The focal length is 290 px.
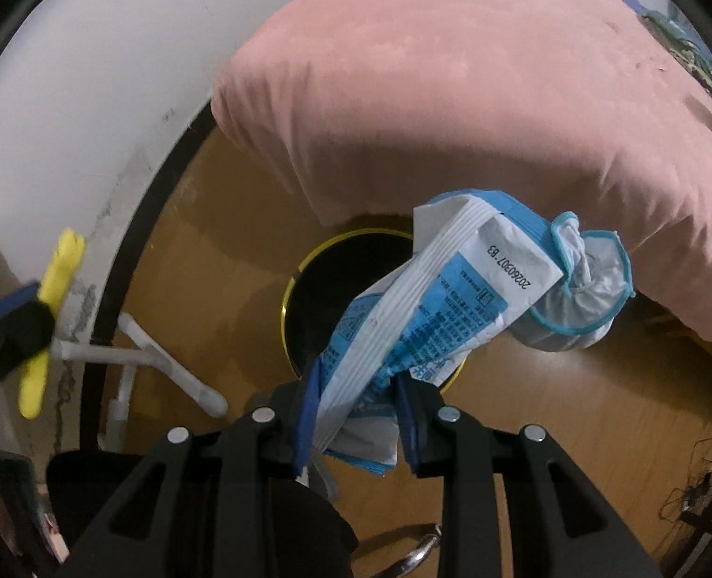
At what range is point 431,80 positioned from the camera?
0.711ft

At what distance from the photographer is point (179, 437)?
0.196ft

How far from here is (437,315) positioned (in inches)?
3.90

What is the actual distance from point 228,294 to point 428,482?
648 mm

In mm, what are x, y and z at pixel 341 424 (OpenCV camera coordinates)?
(-6, 52, 101)

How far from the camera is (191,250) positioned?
2.416ft

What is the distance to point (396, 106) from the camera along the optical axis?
0.230 metres

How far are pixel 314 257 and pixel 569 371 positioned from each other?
1.928 feet

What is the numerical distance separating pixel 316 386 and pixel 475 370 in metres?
0.520

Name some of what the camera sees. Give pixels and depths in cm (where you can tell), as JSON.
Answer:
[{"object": "bin", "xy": [308, 276], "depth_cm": 39.2}, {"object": "rolled face mask", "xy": [583, 304], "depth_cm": 9.2}, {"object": "yellow stick", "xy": [61, 270]}, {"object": "crumpled blue-and-white wrapper", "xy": [429, 313], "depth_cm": 9.9}]

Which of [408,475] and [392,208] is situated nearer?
[392,208]

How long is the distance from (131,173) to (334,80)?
31.95 inches

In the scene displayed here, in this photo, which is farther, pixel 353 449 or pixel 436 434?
pixel 353 449

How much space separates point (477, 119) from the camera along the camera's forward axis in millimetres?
208

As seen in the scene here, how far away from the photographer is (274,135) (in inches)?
12.55

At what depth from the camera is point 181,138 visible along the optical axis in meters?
0.761

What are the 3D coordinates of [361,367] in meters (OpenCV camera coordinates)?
(0.002, 0.028, 0.098)

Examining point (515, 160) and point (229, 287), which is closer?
point (515, 160)
